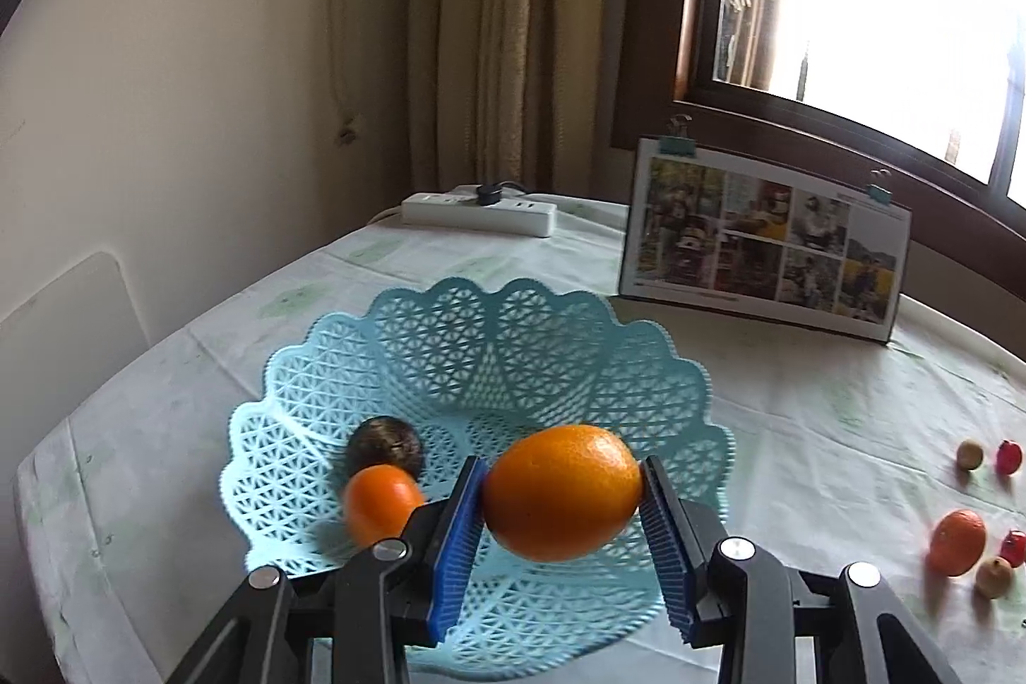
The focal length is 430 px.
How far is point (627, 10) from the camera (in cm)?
60.9
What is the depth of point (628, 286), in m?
0.37
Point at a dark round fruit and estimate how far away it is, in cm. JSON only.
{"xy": [385, 445], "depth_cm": 18.5}
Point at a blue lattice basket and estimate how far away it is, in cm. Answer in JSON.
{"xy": [488, 356], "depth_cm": 25.6}
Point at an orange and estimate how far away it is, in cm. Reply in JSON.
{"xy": [563, 494], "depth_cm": 9.9}
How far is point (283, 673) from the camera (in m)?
0.05
